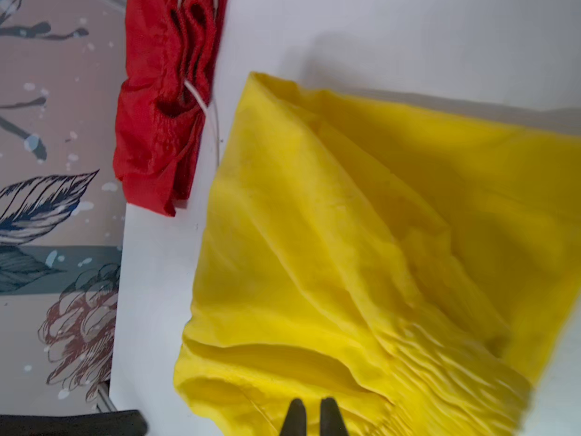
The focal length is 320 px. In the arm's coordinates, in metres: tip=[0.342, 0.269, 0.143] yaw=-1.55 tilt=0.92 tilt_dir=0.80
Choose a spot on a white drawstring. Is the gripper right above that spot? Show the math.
White drawstring: at (204, 105)
Spot straight below the gripper: (419, 363)
Offset right in the picture: about -0.280 m
Offset up in the picture: about 0.237 m
Picture right, in the arm's axes = (cos(yaw), sin(yaw)) = (cos(-1.55), sin(-1.55)) = (0.021, -1.000)
Picture up, in the arm's axes = (-sin(yaw), cos(yaw)) = (1.000, 0.021)
Move = offset right * picture right + offset up * picture up = -0.280 * (0.021, -1.000) + 0.237 * (1.000, 0.021) = (0.231, 0.285) m
Target = tip + move = (0.342, 0.269) + (0.231, 0.285) = (0.573, 0.554) m
Length of the move = sqrt(0.231^2 + 0.285^2) = 0.367 m
Lined up (within 0.02 m)? 0.367 >= 0.02, so no
